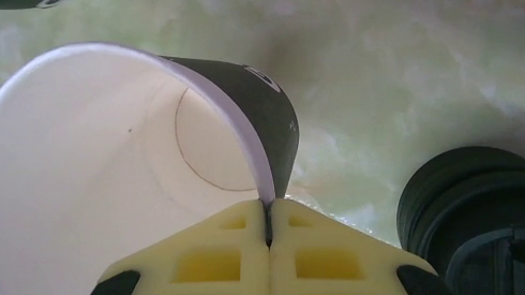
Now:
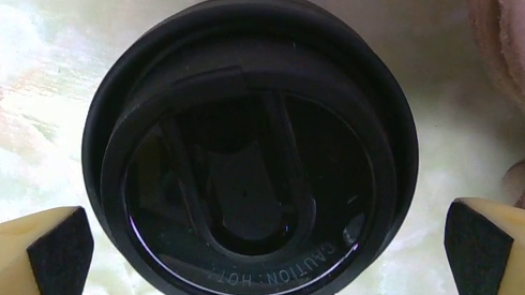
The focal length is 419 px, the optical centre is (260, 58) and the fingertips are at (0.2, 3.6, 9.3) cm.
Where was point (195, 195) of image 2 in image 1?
[502, 283]
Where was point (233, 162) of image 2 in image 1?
out of view
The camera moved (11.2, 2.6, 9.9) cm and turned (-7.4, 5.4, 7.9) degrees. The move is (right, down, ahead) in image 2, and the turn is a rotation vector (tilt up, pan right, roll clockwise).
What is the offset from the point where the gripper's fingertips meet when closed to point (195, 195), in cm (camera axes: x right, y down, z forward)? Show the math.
Same point in image 1: (502, 283)
Lens distortion: small
With the camera's turn undone = (502, 283) rotated by (7.4, -5.4, -7.9) degrees = (463, 180)
Shift in x = 463 - 195 = 268 px
Pixels from centre = 463 - 260 = 203 px
Depth = (focal length * move right - pixels from centre * move ahead) / shift = (419 * 11.2 - 203 * 9.9) / 268 = (4692.8 - 2009.7) / 268 = 2683.1 / 268 = 10.0 cm
Right of the camera = (x - centre x) * depth / focal length = (195 - 260) * 10.0 / 419 = -1.6 cm
Down from the camera = (y - centre y) * depth / focal length = (195 - 58) * 10.0 / 419 = 3.3 cm
Offset = (right, down, depth) - fingertips = (-1.6, 3.3, 10.0) - (0.2, 3.6, 9.3) = (-1.8, -0.3, 0.7) cm
Would closing now pinch that exact spot? maybe
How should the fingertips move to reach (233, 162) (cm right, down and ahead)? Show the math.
Same point in image 1: out of view, so can't triangulate
Depth by eye: about 9.5 cm
Right of the camera = (x - centre x) * depth / focal length = (233 - 260) * 9.5 / 419 = -0.6 cm
Down from the camera = (y - centre y) * depth / focal length = (162 - 58) * 9.5 / 419 = 2.4 cm
Offset = (right, down, depth) - fingertips = (-0.6, 2.4, 9.5) - (0.2, 3.6, 9.3) = (-0.8, -1.2, 0.2) cm
Would closing now pinch that exact spot? maybe
